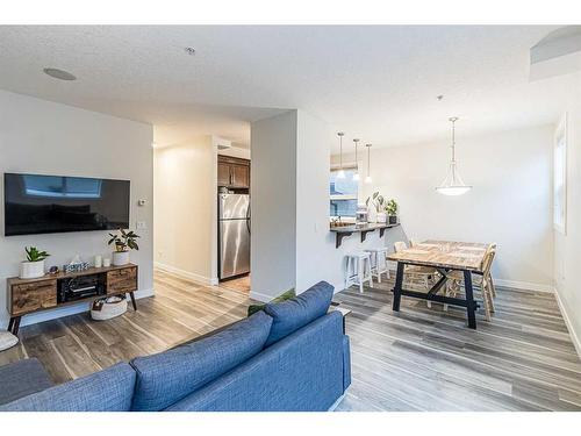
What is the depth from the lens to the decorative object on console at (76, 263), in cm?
347.3
